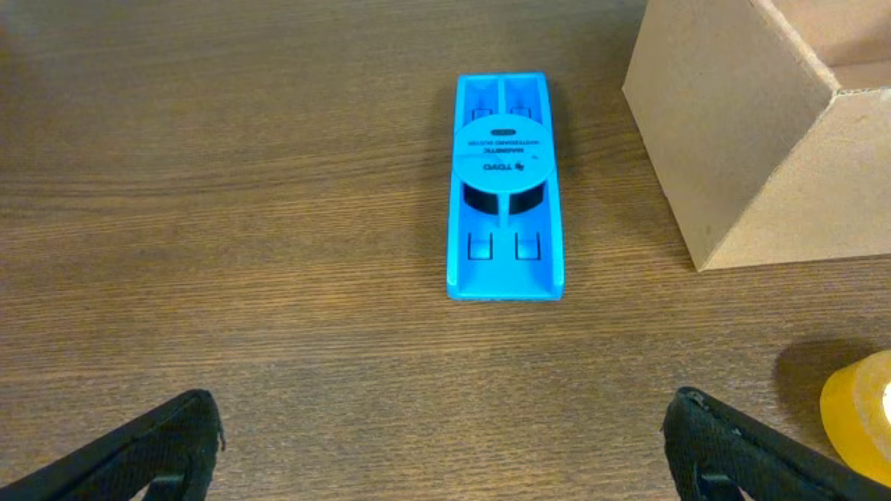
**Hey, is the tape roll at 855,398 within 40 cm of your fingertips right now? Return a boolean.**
True

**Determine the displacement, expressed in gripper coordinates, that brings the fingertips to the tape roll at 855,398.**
14.8 cm right / 4.6 cm down / 5.1 cm forward

